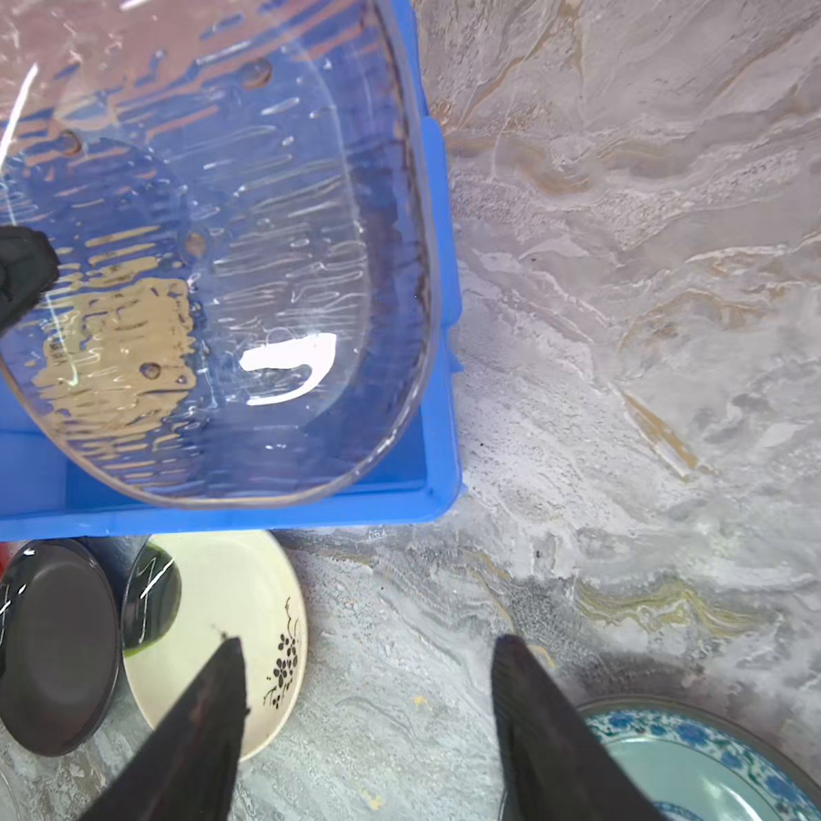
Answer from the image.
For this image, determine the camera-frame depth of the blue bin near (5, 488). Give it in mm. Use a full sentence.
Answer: In this image, the depth of the blue bin is roughly 348 mm.
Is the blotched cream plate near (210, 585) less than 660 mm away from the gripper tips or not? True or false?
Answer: true
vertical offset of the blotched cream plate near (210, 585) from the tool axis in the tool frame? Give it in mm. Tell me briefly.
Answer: The gripper should go 168 mm down.
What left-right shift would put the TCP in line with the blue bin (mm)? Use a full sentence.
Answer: The side offset from the fingertips to the blue bin works out to 273 mm left.
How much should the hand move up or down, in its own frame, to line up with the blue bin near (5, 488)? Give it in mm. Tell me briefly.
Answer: It's 122 mm down in the gripper's frame.
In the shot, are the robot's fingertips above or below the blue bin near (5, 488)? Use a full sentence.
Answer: In the shot, the robot's fingertips are below the blue bin near (5, 488).
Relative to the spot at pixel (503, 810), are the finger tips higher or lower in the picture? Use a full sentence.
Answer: The finger tips are higher in the picture.
